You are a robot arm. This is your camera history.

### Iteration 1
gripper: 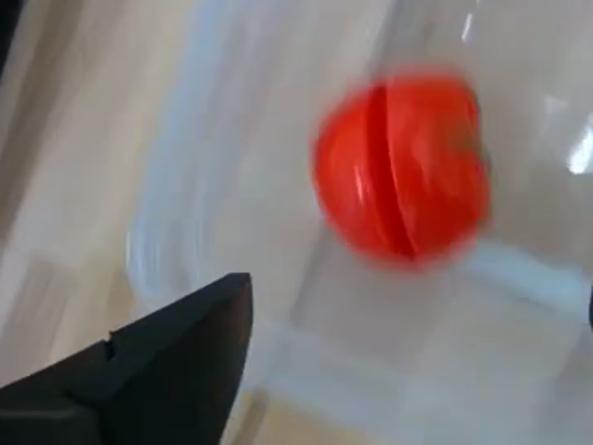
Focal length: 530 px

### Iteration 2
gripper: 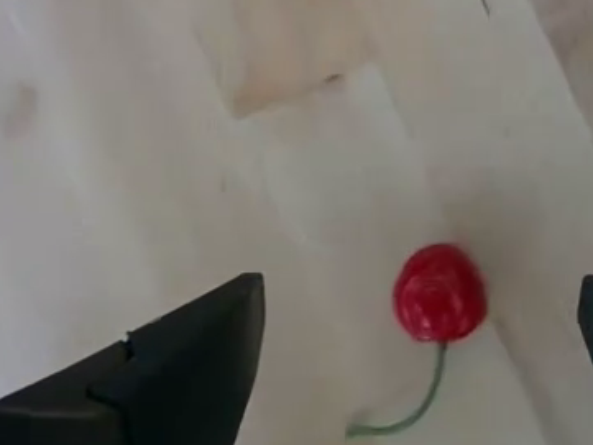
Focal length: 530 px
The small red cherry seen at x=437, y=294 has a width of 2.3 centimetres.
